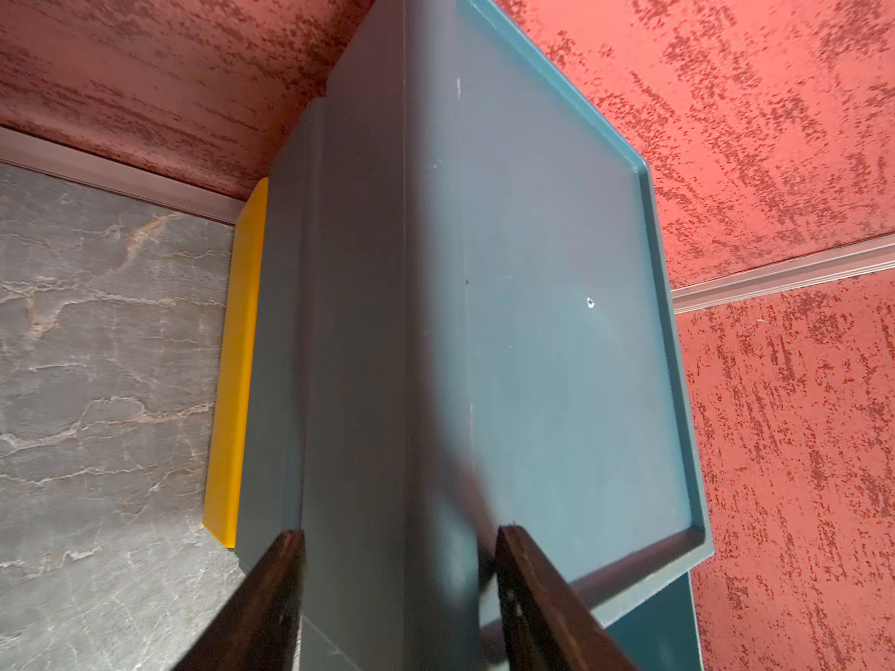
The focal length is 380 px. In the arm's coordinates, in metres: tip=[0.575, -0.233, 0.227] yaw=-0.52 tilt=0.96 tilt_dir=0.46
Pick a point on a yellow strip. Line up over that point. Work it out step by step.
Yellow strip: at (243, 289)
Spot straight below the gripper: (401, 546)
Error right in the picture ~ -0.006 m
Error up in the picture ~ 0.113 m
Picture right, in the arm's axes = (cos(yaw), sin(yaw)) = (cos(-0.52), sin(-0.52)) = (0.868, -0.497)
Picture up, in the arm's axes = (-sin(yaw), cos(yaw)) = (0.497, 0.868)
Move = error right * picture right + error up * picture up = -0.006 * (0.868, -0.497) + 0.113 * (0.497, 0.868) = (0.051, 0.101) m
New position = tip + move = (0.575, -0.233) + (0.051, 0.101) = (0.626, -0.132) m
Distance to move = sqrt(0.051**2 + 0.101**2) = 0.113 m
Lined up to begin with (within 0.02 m)? 0.113 >= 0.02, so no
